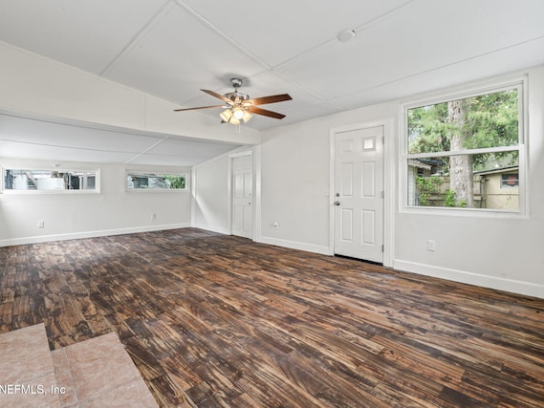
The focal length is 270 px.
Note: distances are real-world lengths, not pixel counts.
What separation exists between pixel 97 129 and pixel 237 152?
3.04 metres

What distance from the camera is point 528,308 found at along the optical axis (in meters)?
2.69

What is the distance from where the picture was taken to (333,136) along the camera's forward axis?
15.5ft

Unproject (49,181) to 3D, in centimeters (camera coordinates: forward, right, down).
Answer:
(602, -504, -52)

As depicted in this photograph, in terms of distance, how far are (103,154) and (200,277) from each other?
13.8ft

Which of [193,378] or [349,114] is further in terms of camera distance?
[349,114]

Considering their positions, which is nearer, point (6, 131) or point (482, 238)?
point (482, 238)

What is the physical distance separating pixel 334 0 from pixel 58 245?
6500mm

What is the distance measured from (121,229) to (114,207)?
1.97ft

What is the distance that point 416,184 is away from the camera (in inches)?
154

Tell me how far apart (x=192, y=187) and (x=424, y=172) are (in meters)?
6.40

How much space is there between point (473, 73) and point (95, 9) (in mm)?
3974

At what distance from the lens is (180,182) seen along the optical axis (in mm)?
8270

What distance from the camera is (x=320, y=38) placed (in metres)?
2.67

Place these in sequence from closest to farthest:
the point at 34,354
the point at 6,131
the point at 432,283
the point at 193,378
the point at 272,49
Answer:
the point at 34,354 < the point at 193,378 < the point at 272,49 < the point at 432,283 < the point at 6,131

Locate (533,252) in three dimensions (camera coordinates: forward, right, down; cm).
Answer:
(300, 281, 53)

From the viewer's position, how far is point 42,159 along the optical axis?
583 cm

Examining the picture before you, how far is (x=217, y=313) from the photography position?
247 cm

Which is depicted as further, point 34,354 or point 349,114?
point 349,114

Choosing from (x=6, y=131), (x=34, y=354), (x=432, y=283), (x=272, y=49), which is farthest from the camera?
(x=6, y=131)

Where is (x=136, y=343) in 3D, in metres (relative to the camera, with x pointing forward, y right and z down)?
(1.95, -0.99, 1.01)

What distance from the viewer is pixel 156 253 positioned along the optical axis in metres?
4.86

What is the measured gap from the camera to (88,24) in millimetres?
2671
